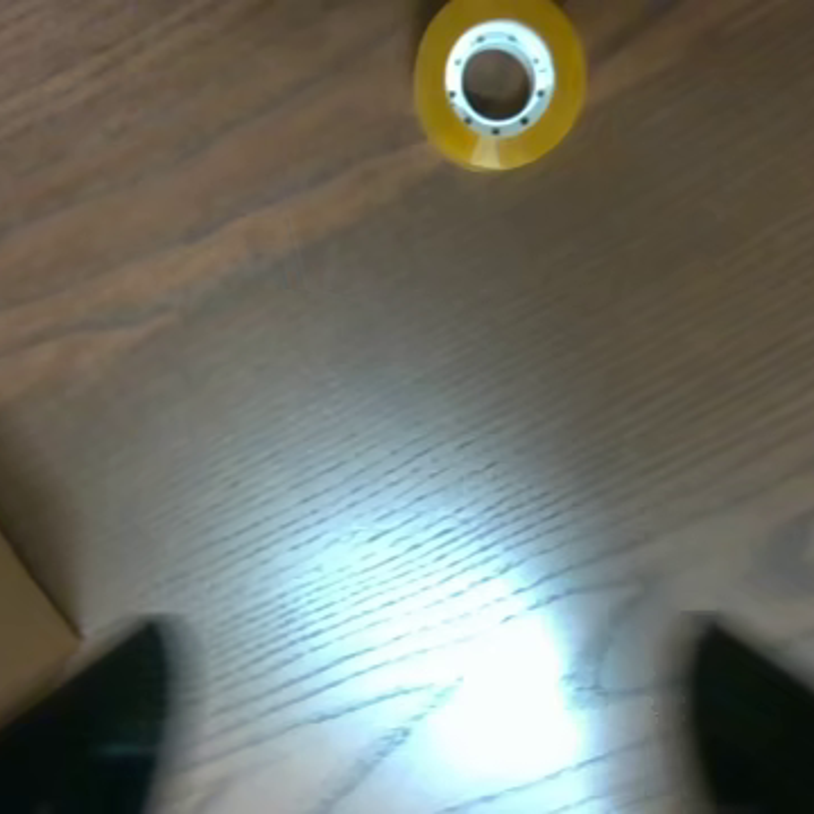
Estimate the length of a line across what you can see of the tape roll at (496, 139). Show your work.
Actual span ≈ 5.5 cm
Edges: (414, 85), (584, 85)
Span in the image = 584 - 414 = 170 px
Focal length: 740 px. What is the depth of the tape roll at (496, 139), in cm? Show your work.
Distance from the camera = focal length × actual span / span in the image = 740 × 5.5 / 170 = 23.9 cm
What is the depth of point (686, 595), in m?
0.301
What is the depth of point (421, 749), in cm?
31.1
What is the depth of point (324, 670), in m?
0.300
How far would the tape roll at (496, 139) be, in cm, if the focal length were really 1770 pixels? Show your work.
Distance from the camera = focal length × actual span / span in the image = 1770 × 5.5 / 170 = 57.3 cm
